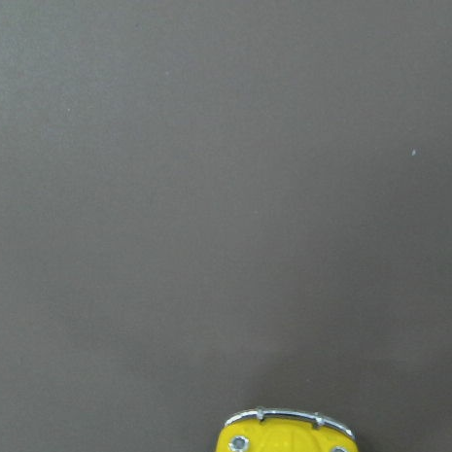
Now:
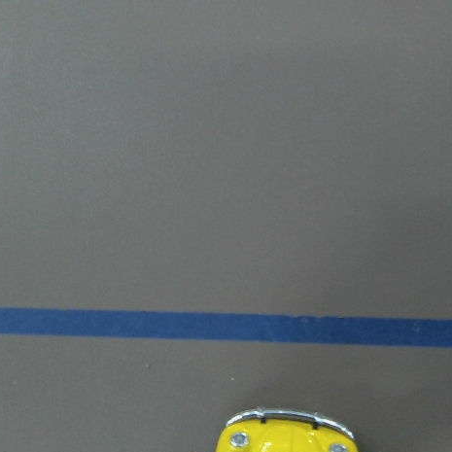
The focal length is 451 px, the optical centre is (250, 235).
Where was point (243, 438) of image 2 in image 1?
moved
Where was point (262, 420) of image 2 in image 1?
moved
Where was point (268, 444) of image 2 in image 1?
moved
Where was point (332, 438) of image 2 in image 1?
moved
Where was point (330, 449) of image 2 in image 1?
moved
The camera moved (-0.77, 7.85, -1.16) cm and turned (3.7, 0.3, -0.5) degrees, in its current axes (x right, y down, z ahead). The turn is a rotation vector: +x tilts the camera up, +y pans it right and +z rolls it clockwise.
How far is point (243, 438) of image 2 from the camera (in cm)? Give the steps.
Same point in image 1: it moved, so can't triangulate
Depth by eye ≈ 14.4 cm
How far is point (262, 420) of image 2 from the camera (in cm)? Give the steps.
Same point in image 1: it moved, so can't triangulate
Depth by eye ≈ 15.5 cm
